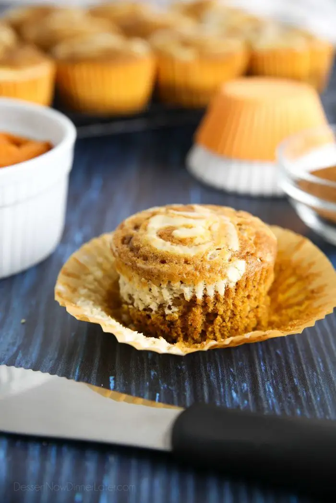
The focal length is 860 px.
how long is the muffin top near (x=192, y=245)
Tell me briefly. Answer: Best guess, 6.4cm.
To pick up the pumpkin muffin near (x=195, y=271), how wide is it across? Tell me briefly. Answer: Probably around 6.2cm.
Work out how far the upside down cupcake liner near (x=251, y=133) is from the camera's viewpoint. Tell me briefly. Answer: Estimated at 50.2cm.
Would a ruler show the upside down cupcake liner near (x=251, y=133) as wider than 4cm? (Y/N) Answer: Y
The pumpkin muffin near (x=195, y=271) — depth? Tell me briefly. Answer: Around 32.5cm.
